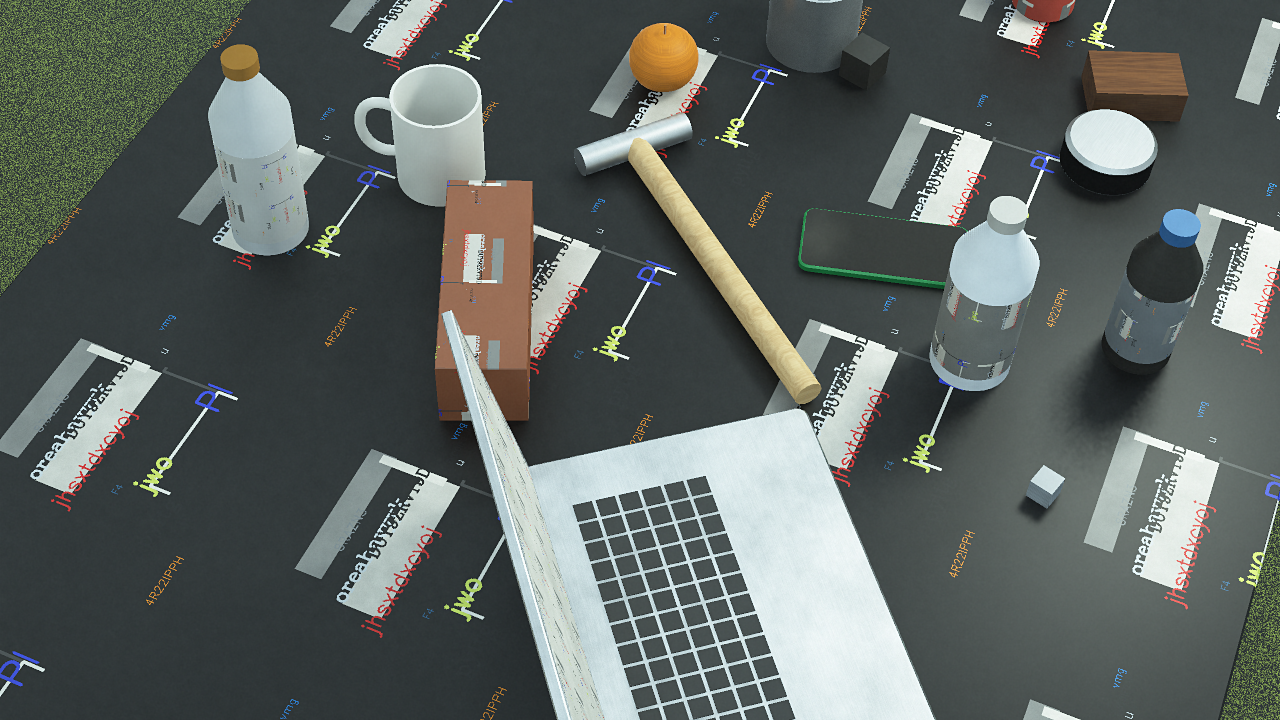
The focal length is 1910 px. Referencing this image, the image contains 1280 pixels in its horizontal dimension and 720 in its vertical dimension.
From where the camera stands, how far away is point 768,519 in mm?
1519

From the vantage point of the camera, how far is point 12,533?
1.506 meters

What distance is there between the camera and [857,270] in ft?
5.542

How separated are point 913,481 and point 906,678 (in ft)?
0.623

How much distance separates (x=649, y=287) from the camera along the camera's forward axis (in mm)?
1681

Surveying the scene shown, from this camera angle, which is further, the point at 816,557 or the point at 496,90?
the point at 496,90

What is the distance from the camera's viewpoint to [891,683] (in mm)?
1431

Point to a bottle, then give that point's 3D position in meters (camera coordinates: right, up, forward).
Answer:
[985, 299], at (0.276, 0.048, 1.527)

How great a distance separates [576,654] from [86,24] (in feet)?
6.475

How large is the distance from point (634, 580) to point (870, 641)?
0.187 metres

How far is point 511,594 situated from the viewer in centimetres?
148.4

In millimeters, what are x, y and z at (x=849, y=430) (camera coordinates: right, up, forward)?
(174, -59, 1590)

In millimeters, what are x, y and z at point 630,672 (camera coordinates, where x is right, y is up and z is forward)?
(-7, -234, 1430)

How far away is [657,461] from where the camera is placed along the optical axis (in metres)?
1.551

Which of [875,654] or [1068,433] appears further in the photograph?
[1068,433]

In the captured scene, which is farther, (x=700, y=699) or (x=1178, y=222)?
(x=1178, y=222)

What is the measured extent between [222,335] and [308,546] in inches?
9.16

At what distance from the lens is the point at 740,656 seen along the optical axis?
56.71 inches

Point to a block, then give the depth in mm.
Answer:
(1135, 84), 1809 mm
